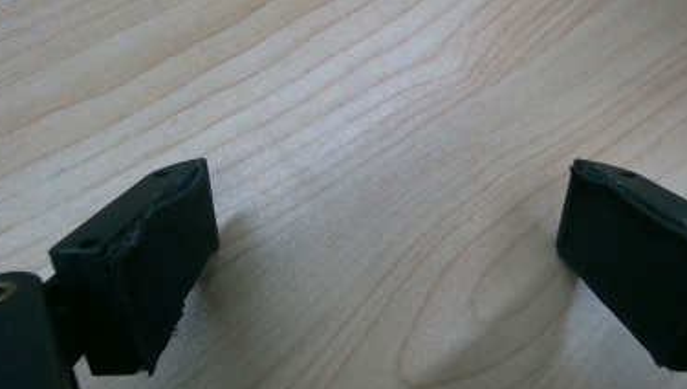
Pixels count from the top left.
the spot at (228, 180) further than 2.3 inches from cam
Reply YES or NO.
YES
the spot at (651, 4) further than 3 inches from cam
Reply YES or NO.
YES
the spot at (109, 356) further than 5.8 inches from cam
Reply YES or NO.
NO
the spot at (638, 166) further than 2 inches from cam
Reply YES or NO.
YES
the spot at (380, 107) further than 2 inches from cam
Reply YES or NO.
YES
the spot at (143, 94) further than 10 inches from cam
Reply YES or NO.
NO
